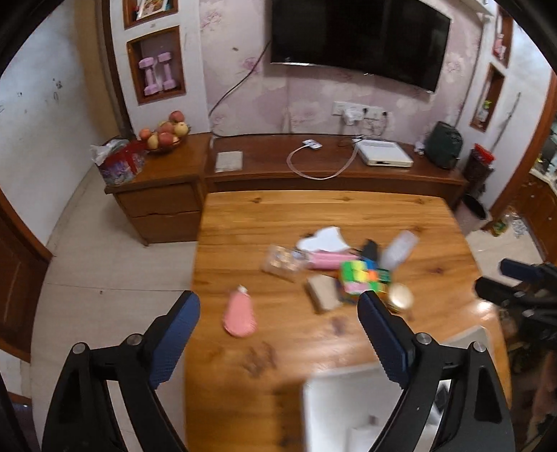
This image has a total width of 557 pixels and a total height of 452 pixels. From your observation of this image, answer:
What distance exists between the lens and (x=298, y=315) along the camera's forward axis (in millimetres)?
315

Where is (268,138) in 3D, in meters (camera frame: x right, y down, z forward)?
(-0.059, -0.511, 1.221)

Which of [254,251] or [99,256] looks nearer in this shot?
[254,251]

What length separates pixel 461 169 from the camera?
1253 mm

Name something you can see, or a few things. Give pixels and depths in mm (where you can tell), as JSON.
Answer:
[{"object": "colourful cube", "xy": [358, 277], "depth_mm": 300}, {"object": "fruit bowl", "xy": [165, 135], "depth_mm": 842}, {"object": "pink pouch", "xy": [239, 314], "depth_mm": 296}, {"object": "white bin", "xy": [348, 417]}]

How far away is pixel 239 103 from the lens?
1.081 m

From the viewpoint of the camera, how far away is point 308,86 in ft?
3.400

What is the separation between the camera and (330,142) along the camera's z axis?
1.232m

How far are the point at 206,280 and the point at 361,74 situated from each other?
1.289 meters

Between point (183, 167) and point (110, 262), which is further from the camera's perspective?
point (110, 262)

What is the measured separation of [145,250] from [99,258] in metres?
0.372

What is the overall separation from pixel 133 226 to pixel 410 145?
73.32 inches

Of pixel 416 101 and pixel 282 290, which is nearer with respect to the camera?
pixel 282 290

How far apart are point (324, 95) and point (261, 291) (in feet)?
3.819

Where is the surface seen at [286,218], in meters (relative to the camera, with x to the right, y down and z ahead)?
(0.015, -0.014, 0.440)

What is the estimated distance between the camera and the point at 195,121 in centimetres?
101.6

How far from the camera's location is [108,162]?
0.672 meters

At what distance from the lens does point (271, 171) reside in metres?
1.010
